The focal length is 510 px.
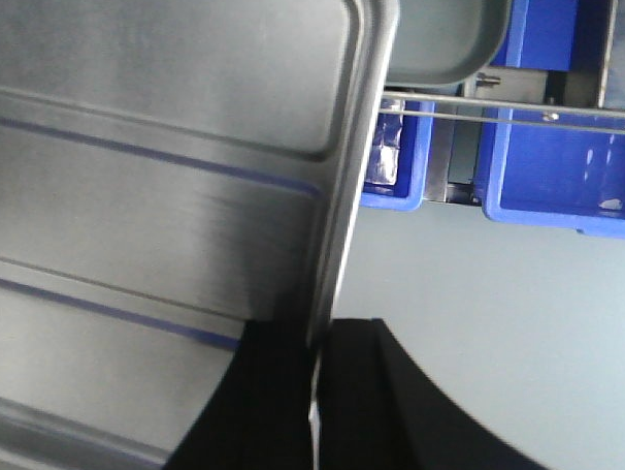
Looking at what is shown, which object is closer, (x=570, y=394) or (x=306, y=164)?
(x=306, y=164)

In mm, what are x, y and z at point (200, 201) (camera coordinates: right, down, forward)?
(-27, -8, 122)

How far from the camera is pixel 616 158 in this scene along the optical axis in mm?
747

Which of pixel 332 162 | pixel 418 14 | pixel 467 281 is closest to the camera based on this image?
pixel 332 162

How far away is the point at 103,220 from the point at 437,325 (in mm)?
897

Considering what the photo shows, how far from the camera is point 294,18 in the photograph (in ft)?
0.363

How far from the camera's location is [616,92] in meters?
0.256

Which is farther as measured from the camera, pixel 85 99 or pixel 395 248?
pixel 395 248

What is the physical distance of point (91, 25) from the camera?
4.58 inches

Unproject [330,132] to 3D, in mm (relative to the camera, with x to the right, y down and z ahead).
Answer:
(4, -23, 113)

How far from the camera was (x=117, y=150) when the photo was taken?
123 mm

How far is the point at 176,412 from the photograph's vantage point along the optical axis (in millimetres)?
133

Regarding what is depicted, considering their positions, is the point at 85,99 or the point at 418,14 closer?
the point at 85,99

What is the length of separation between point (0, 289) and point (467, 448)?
0.122m

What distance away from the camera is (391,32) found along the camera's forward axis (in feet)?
0.354

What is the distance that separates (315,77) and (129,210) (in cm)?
5.5

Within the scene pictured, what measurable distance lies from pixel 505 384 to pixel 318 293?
940mm

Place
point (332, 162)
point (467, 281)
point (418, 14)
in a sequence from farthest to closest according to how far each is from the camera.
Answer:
1. point (467, 281)
2. point (418, 14)
3. point (332, 162)

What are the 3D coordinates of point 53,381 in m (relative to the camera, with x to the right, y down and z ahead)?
(-0.068, 0.039, 0.136)

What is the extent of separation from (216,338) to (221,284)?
0.014 metres

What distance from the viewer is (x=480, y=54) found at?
0.258 m

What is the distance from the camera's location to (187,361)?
0.129 metres

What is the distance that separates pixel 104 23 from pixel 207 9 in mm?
24
